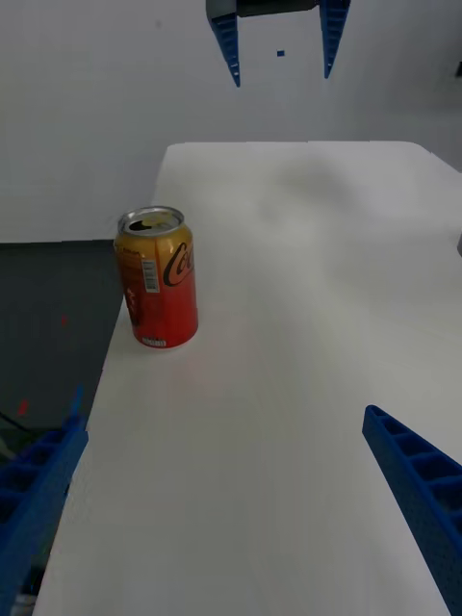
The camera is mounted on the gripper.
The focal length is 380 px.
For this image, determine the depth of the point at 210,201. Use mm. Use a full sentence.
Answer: The range from the camera to the point at 210,201 is 632 millimeters.
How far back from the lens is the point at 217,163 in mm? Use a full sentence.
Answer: The camera sees the point at 217,163 at a depth of 794 millimeters.
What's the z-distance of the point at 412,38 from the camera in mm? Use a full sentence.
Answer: In this image, the depth of the point at 412,38 is roughly 1509 millimeters.
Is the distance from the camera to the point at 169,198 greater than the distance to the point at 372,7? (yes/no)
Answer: No
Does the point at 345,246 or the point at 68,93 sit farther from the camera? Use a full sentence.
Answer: Of the point at 345,246 and the point at 68,93, the more distant from the viewpoint is the point at 68,93.
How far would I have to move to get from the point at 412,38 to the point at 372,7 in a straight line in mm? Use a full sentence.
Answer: A straight line from the point at 412,38 to the point at 372,7 would be 214 millimeters long.
